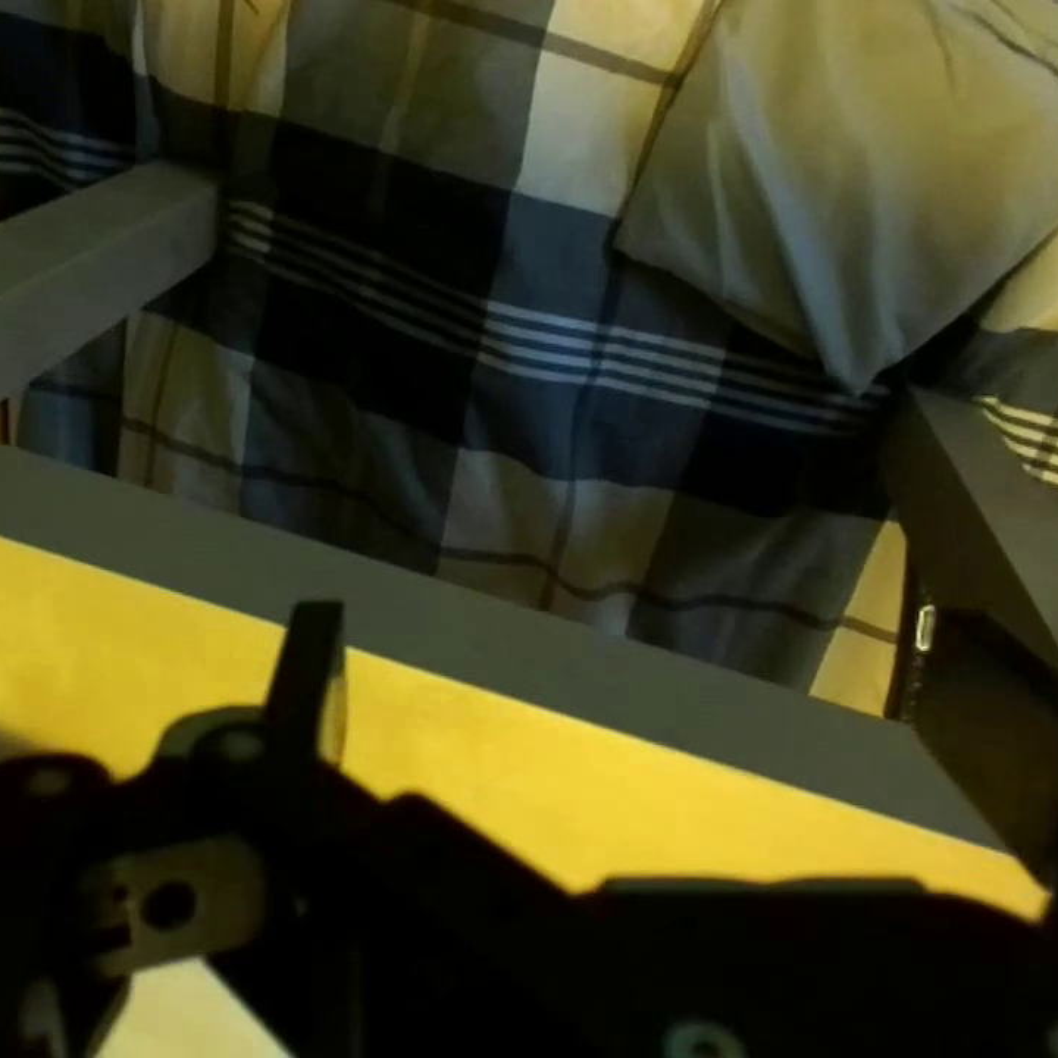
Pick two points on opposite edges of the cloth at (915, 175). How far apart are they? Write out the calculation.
True size ≈ 21.3 cm
Endpoints: (696, 60), (1040, 240)
Apparent size = √((1040 - 696)² + (240 - 60)²) = 388 px
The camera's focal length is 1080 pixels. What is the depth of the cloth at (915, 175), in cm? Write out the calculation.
Depth = focal length · true size / apparent size = 1080 · 21.3 / 388 = 59.3 cm
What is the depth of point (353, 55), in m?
0.605
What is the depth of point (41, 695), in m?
0.337
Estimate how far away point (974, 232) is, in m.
0.593
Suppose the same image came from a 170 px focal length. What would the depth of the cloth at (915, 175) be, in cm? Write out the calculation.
Depth = focal length · true size / apparent size = 170 · 21.3 / 388 = 9.3 cm
